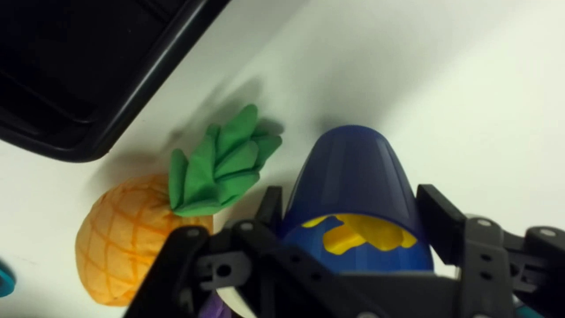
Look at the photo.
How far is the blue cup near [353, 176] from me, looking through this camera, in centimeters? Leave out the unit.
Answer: 14.7
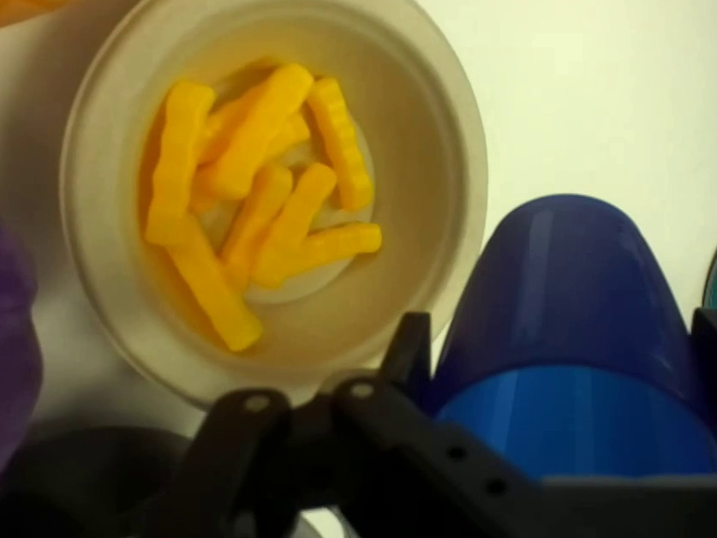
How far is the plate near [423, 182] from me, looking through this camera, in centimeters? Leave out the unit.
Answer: 26.0
